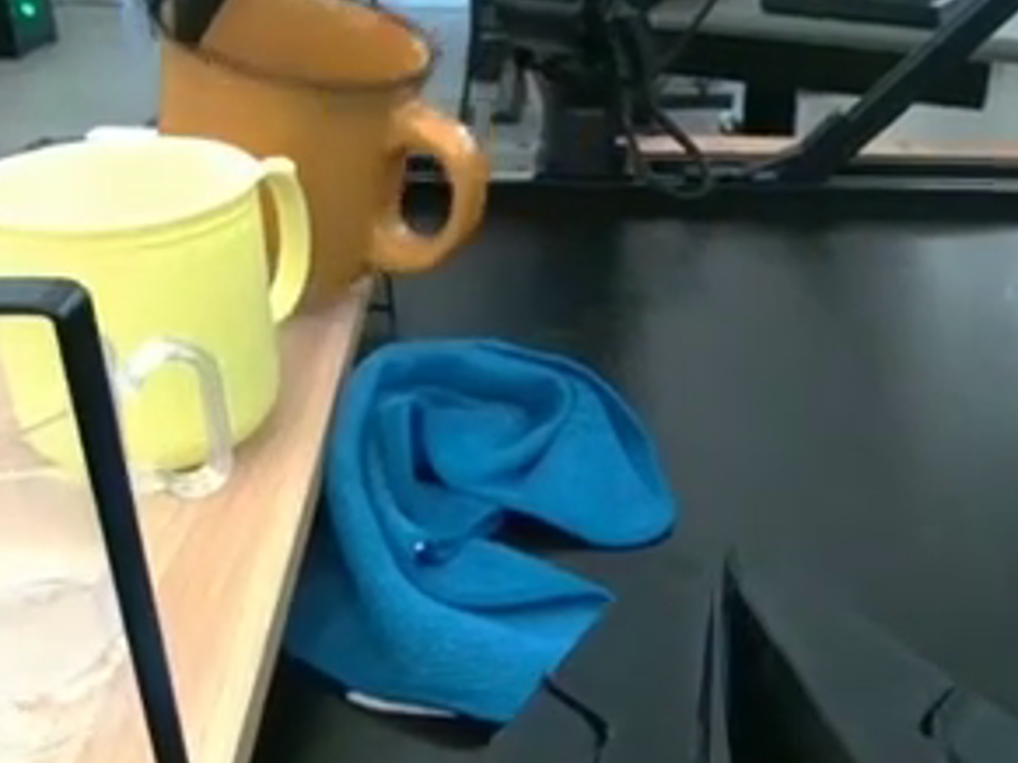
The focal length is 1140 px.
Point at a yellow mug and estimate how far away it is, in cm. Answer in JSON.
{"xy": [124, 211], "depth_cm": 31.9}
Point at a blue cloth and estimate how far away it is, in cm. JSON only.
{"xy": [488, 432], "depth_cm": 45.2}
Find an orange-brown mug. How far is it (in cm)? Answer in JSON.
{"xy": [295, 82], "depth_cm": 43.8}
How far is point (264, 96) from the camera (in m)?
0.437
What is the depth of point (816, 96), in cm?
95.5
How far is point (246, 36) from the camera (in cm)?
49.1
